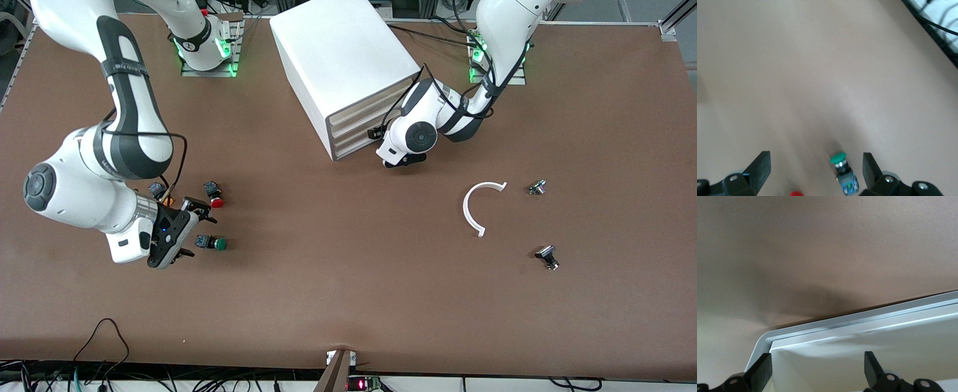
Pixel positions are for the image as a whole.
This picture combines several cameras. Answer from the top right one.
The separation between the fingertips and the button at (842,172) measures 7.6 in.
